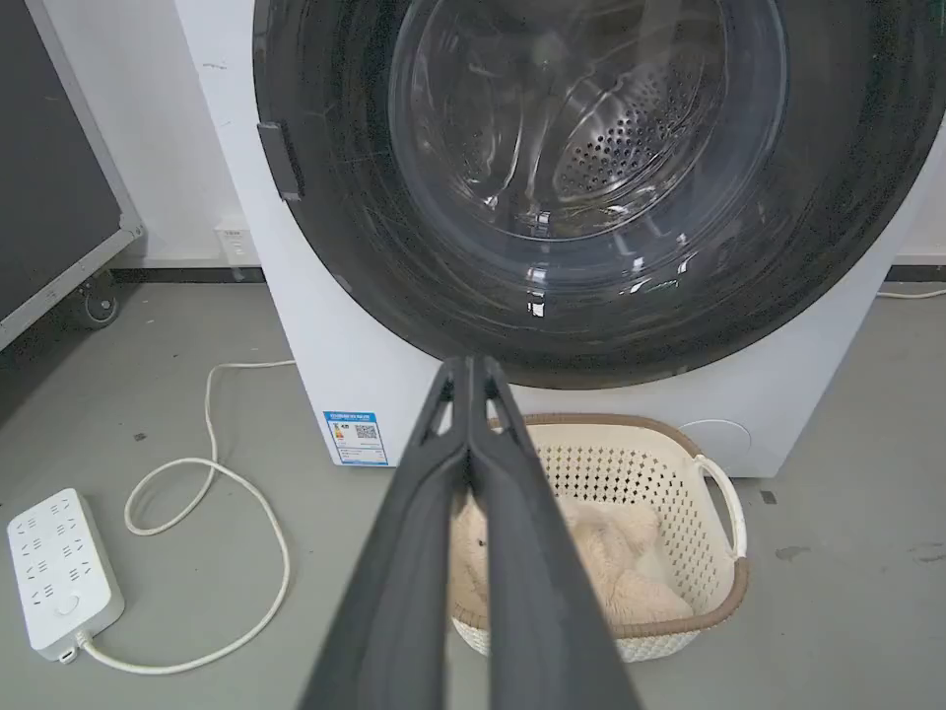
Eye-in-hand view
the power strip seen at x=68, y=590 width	11 centimetres
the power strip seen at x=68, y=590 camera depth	56 centimetres
